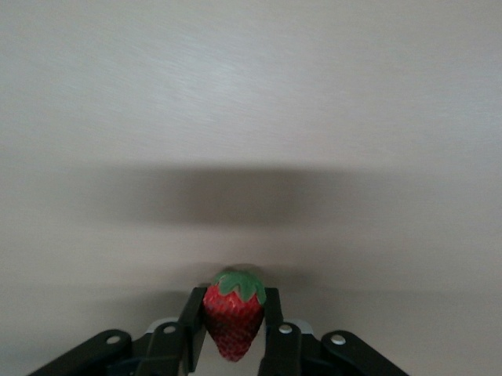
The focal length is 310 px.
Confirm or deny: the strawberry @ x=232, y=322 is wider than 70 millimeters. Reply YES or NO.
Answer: NO
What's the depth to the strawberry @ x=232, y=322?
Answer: 5.3 inches
